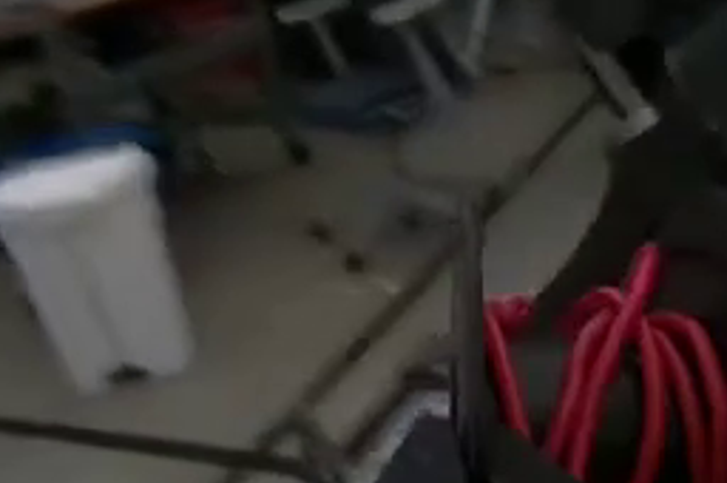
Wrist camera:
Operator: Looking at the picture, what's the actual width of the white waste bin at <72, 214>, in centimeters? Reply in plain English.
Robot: Side to side, the width of the white waste bin at <72, 214> is about 38.3 cm.
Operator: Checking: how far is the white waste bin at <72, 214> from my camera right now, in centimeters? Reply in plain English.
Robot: Looking through the camera, the white waste bin at <72, 214> is about 236.3 cm away.
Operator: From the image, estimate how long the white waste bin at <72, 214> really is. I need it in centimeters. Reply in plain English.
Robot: The physical length of the white waste bin at <72, 214> comes to roughly 64.9 cm.
